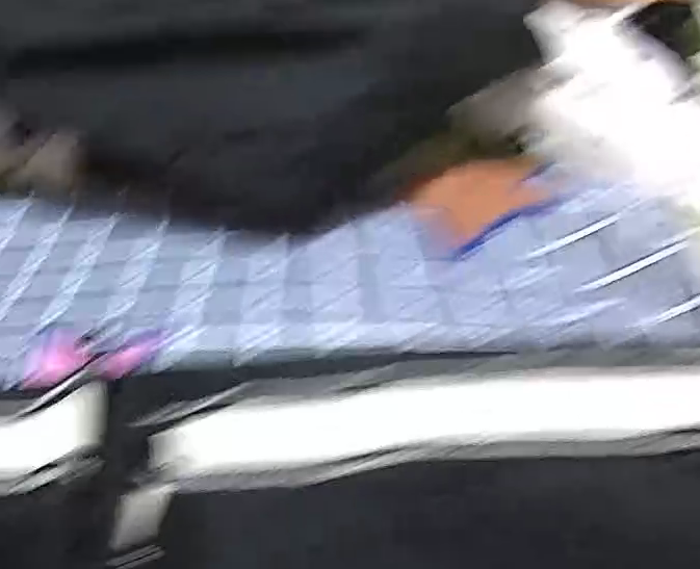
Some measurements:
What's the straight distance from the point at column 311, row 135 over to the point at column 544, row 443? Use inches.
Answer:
10.9 inches
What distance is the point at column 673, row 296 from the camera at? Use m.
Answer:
0.389 metres
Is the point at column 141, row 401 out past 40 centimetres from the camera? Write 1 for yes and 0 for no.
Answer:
0
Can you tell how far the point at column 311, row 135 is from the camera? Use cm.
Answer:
44.1 centimetres
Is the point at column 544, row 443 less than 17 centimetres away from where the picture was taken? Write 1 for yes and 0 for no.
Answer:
0
